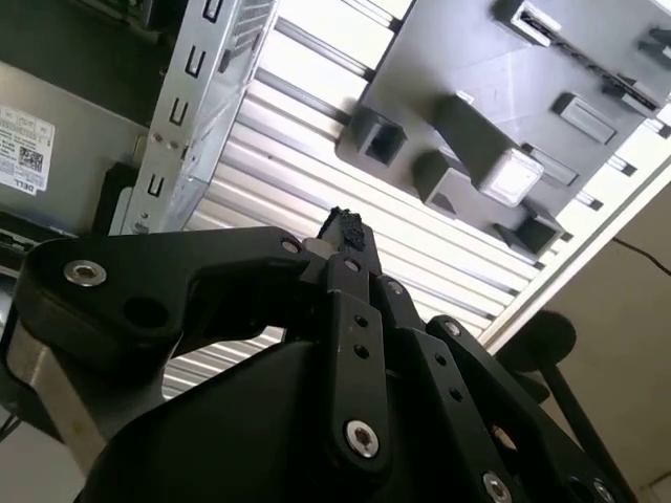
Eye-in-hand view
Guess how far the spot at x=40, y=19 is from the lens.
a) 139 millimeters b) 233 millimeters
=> b
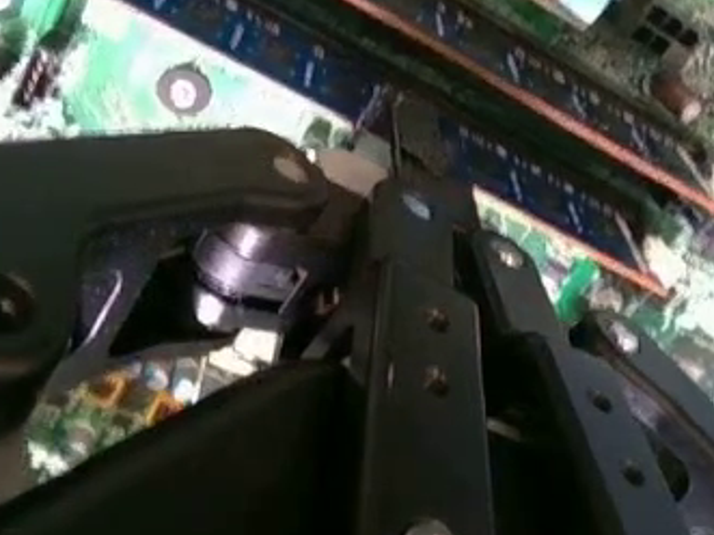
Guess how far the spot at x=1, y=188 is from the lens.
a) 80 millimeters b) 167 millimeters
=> a
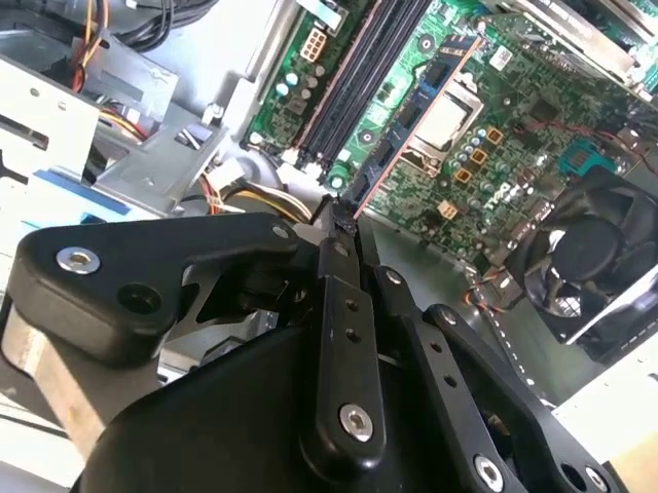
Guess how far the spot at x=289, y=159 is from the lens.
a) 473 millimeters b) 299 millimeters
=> b
